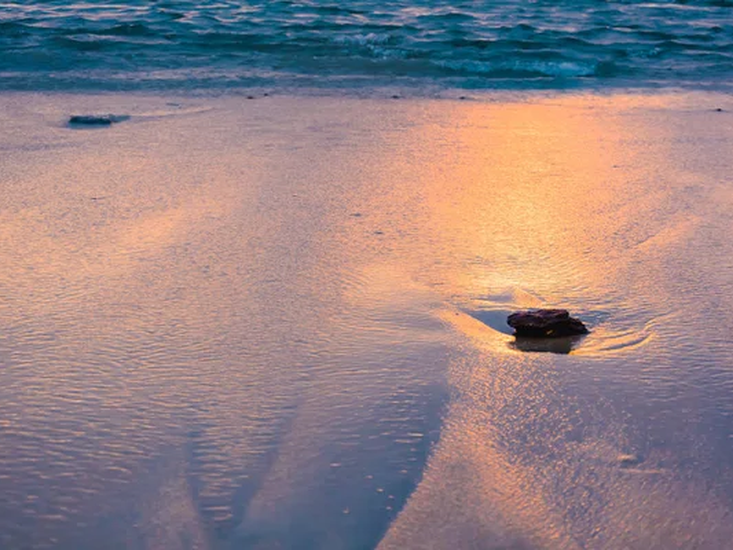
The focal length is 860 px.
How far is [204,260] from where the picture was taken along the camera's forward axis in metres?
2.18

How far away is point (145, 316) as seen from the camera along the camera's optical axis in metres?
1.82

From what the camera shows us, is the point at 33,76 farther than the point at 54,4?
No

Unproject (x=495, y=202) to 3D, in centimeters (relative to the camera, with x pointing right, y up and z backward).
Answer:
(42, 23, -278)

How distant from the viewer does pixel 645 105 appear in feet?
16.6

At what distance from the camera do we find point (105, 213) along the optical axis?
2557 mm

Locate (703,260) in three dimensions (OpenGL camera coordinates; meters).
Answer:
(0.87, 0.04, -2.22)

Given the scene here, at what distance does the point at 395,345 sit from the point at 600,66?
17.7 feet

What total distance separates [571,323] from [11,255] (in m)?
1.39

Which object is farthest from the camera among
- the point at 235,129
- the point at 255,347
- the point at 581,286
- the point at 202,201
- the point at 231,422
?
the point at 235,129

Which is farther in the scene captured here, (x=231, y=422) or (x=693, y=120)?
(x=693, y=120)

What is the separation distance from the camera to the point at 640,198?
2.85 meters

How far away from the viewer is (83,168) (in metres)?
3.12

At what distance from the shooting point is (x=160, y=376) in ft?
5.14

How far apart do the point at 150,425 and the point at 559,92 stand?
4701 mm

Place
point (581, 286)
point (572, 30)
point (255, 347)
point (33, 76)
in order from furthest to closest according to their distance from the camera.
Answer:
1. point (572, 30)
2. point (33, 76)
3. point (581, 286)
4. point (255, 347)

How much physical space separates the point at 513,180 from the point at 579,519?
2039 mm

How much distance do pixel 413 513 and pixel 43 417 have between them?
640mm

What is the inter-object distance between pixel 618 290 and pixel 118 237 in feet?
4.33

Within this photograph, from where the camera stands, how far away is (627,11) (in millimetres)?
9032

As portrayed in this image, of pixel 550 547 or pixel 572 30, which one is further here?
pixel 572 30

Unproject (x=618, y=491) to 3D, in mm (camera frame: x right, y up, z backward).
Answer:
(366, -315, -1246)

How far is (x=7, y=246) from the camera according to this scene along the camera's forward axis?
2241mm
